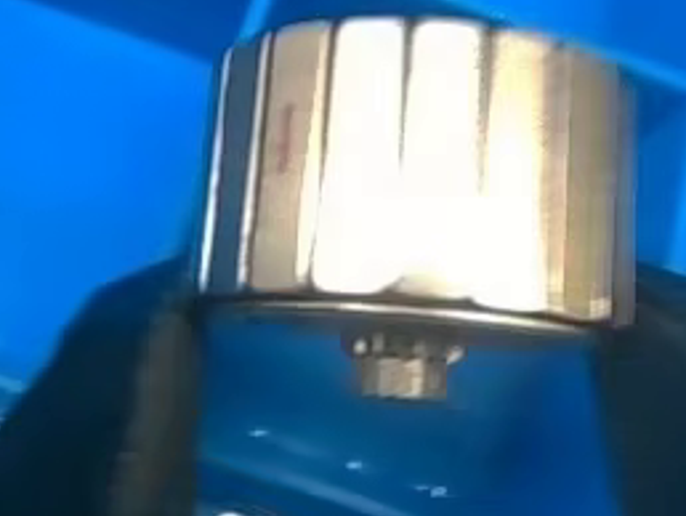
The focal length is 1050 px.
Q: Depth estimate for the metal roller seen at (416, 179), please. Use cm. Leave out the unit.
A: 8.8
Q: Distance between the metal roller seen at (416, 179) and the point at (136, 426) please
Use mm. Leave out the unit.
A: 31
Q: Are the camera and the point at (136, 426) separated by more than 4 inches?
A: no
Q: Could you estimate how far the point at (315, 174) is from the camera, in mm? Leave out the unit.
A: 90
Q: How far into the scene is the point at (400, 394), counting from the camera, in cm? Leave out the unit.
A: 9.6
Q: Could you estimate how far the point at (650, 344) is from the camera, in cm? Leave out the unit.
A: 9.0
